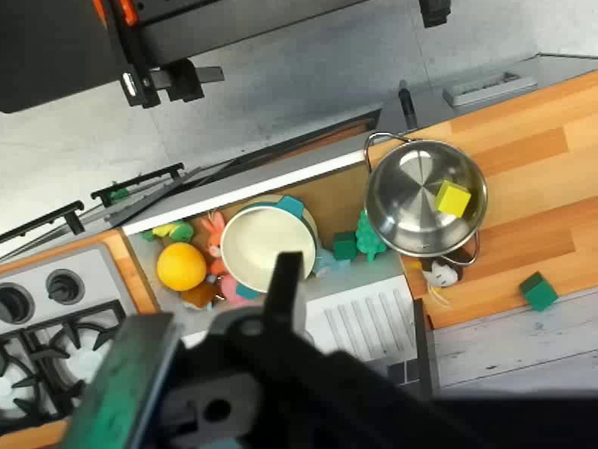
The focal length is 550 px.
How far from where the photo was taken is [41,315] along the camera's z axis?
0.78 metres

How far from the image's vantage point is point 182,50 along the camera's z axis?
25.82 inches

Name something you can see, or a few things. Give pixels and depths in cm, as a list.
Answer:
- white toy (440, 272): 65.6 cm
- tabletop (572, 187): 62.3 cm
- pot (410, 205): 65.0 cm
- green block (538, 291): 65.6 cm
- yellow block (452, 199): 61.5 cm

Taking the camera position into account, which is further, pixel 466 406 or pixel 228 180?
pixel 228 180

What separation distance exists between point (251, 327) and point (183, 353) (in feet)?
0.05

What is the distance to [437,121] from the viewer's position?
2.153ft

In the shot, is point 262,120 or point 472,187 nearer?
point 472,187

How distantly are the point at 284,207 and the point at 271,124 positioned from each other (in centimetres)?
60.4

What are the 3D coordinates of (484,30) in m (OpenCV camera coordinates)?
(0.397, -0.417, 1.141)

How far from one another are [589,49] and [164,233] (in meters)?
0.95

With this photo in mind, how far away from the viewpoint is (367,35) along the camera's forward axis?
1187 mm

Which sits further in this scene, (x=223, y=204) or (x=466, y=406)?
(x=223, y=204)

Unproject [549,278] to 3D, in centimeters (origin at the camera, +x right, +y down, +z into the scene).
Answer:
(31.4, 6.8, 66.3)

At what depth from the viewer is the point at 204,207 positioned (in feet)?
2.44

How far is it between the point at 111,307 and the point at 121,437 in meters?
0.70

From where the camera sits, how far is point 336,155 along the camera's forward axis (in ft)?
2.30

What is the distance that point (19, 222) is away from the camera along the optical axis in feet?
4.80

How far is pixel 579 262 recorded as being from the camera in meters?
0.65
